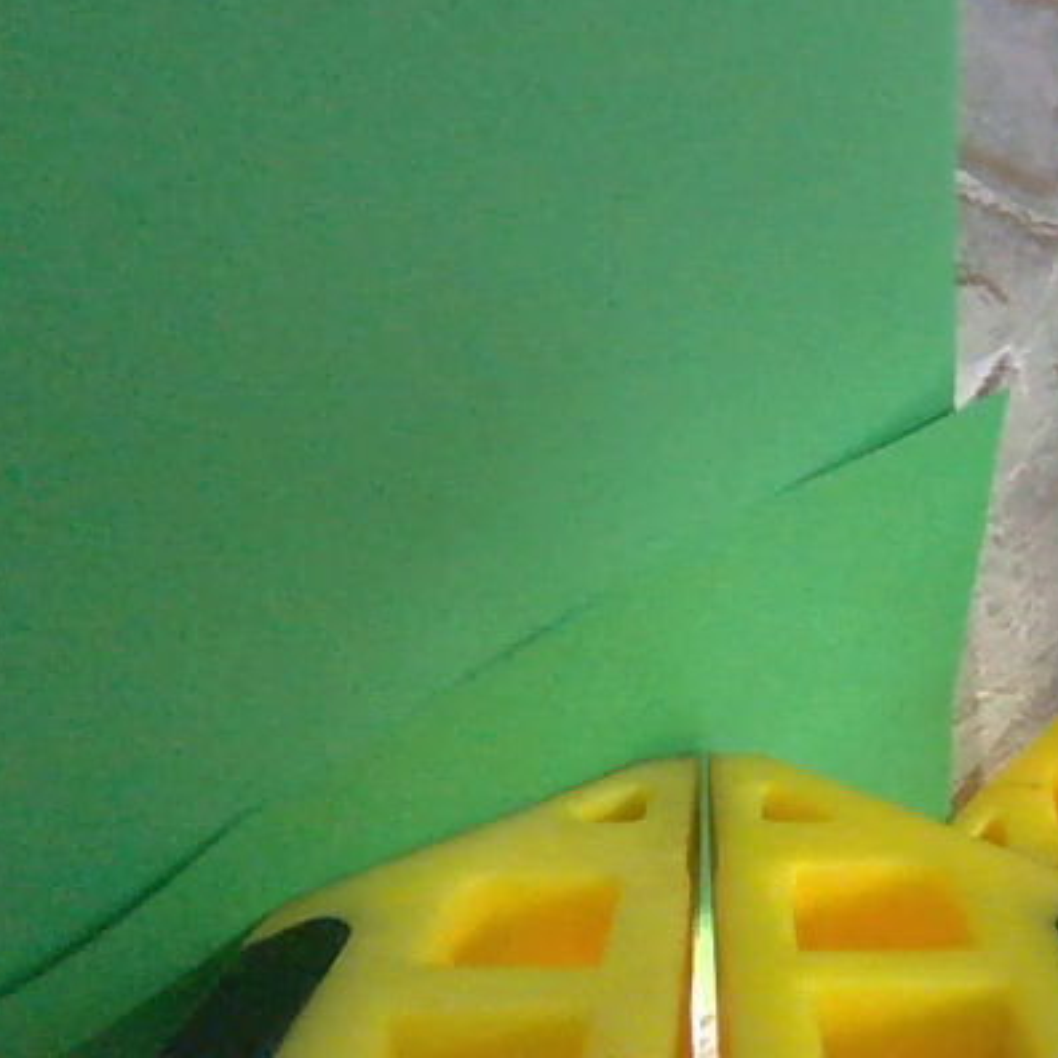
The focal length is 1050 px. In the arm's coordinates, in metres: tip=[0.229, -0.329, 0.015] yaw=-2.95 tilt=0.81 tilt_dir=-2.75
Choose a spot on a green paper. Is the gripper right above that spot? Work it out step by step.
Green paper: at (794, 637)
Where the gripper would land: (675, 799)
Error right in the image ≈ 0.014 m
Error up in the image ≈ 0.013 m
Image right, in the arm's axes = (cos(yaw), sin(yaw)) = (cos(-2.95), sin(-2.95)) = (-0.982, -0.190)
Image up, in the arm's axes = (-sin(yaw), cos(yaw)) = (0.190, -0.982)
Move = error right · image right + error up · image up = 0.014 · (-0.982, -0.190) + 0.013 · (0.190, -0.982) = (-0.011, -0.015) m
Goal = tip + move = (0.229, -0.329) + (-0.011, -0.015) = (0.218, -0.344) m
Distance to move = √((-0.011)² + (-0.015)²) = 0.019 m
Lined up (within 0.02 m)? 0.019 < 0.02, so yes
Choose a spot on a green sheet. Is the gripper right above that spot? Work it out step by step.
Green sheet: at (380, 196)
Where the gripper would land: (675, 799)
Error right in the image ≈ -0.025 m
Error up in the image ≈ 0.056 m
Image right, in the arm's axes = (cos(yaw), sin(yaw)) = (cos(-2.95), sin(-2.95)) = (-0.982, -0.190)
Image up, in the arm's axes = (-sin(yaw), cos(yaw)) = (0.190, -0.982)
Move = error right · image right + error up · image up = -0.025 · (-0.982, -0.190) + 0.056 · (0.190, -0.982) = (0.035, -0.050) m
Goal = tip + move = (0.229, -0.329) + (0.035, -0.050) = (0.264, -0.379) m
Distance to move = √(0.035² + (-0.050)²) = 0.061 m
Lined up (within 0.02 m)? 0.061 ≥ 0.02, so no
